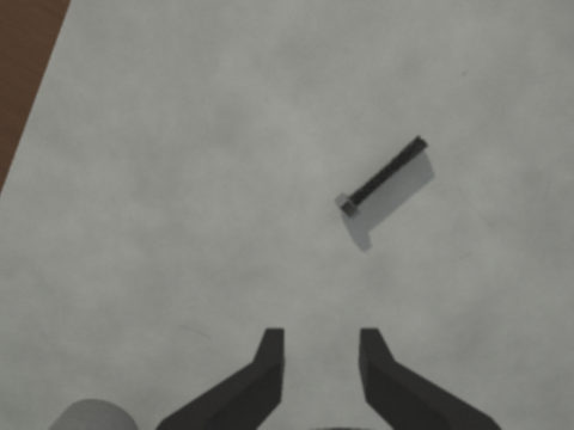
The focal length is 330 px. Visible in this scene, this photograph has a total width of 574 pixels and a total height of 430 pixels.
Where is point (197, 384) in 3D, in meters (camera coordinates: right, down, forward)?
(-0.069, 0.133, 0.270)

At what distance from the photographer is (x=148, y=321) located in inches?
10.20

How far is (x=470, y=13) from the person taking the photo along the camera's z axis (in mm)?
178

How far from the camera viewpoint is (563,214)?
0.659 ft

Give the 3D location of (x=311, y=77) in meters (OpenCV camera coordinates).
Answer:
(0.015, -0.082, 0.198)

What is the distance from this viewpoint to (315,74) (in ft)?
0.647

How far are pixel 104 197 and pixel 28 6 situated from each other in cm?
98.6

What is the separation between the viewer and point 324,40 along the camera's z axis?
0.628ft

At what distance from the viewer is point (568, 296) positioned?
215mm

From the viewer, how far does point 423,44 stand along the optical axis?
185 mm

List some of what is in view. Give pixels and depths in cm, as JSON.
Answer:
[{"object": "bolt", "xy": [389, 169], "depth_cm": 19.6}]

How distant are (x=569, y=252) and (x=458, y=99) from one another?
12.8 centimetres

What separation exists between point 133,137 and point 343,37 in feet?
0.470

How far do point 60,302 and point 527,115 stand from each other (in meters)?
0.343

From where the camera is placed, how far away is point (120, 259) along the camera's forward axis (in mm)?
247
